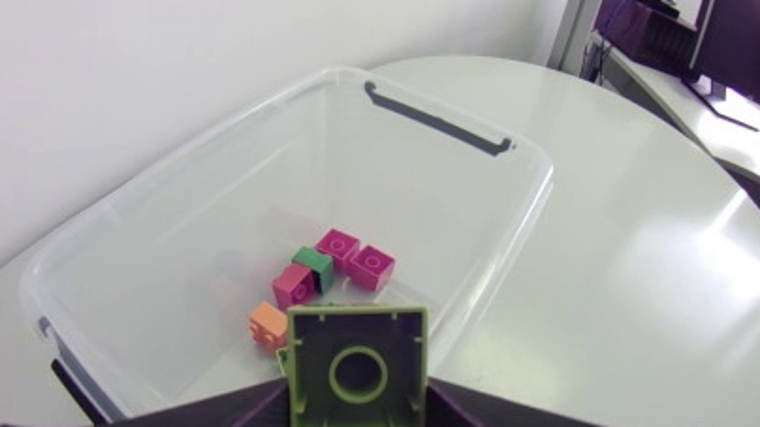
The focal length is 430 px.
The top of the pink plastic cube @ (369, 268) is 29 millimeters above the table.
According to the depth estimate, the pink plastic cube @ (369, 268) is 382 millimeters from the camera.
